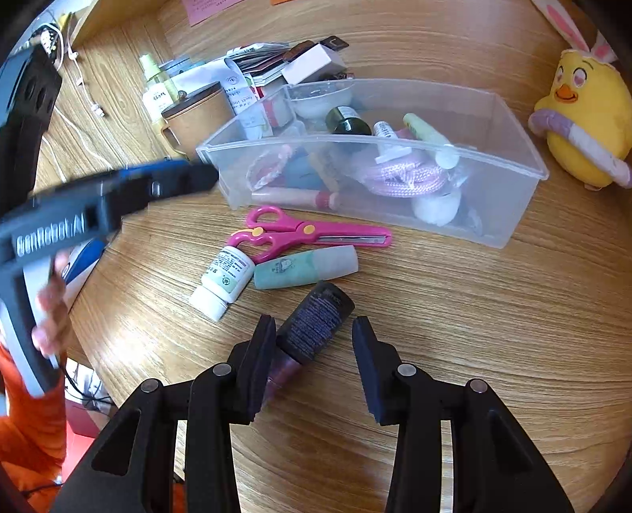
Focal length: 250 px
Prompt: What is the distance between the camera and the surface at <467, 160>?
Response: 108 mm

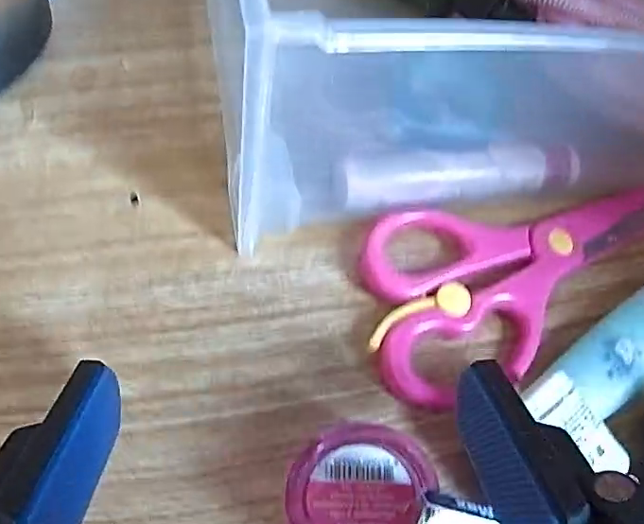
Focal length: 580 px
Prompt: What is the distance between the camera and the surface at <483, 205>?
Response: 182 mm

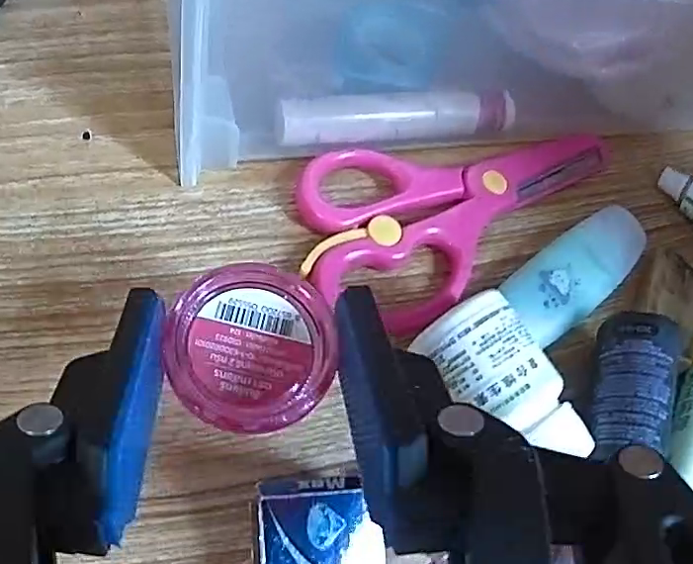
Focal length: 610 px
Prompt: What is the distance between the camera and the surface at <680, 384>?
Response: 170 mm

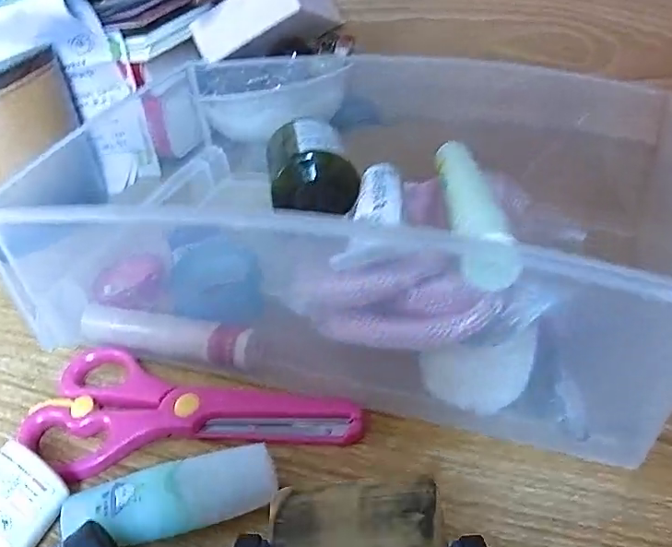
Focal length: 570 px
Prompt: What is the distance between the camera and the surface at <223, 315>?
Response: 182 mm

